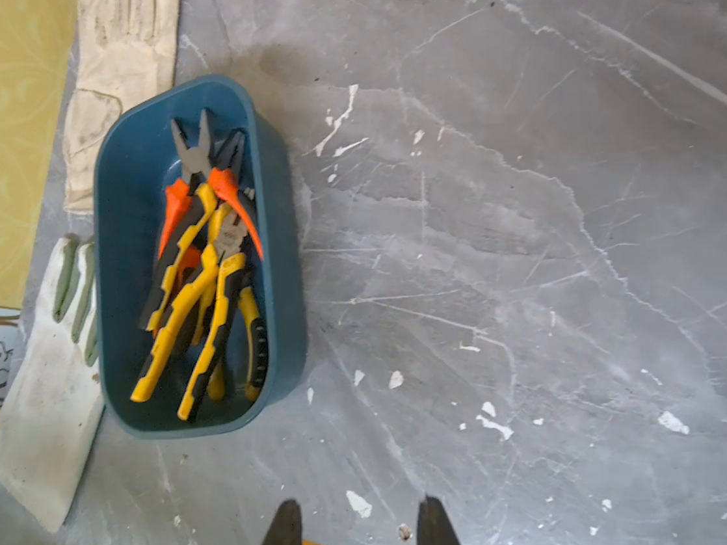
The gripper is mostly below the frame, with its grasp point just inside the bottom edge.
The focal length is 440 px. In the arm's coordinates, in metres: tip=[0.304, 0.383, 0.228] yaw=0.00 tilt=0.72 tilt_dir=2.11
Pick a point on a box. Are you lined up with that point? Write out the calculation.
Box: at (119, 186)
Spot straight below the gripper: (353, 525)
Error right in the image ~ -0.292 m
Error up in the image ~ 0.158 m
Image right, in the arm's axes = (cos(yaw), sin(yaw)) = (cos(0.00), sin(0.00)) = (1.000, 0.000)
Image up, in the arm's axes = (-sin(yaw), cos(yaw)) = (0.000, 1.000)
Move = error right * image right + error up * image up = -0.292 * (1.000, 0.000) + 0.158 * (0.000, 1.000) = (-0.292, 0.158) m
Target = tip + move = (0.304, 0.383) + (-0.292, 0.158) = (0.012, 0.541) m
Length of the move = sqrt((-0.292)**2 + 0.158**2) = 0.332 m
Lined up (within 0.02 m)? 0.332 >= 0.02, so no
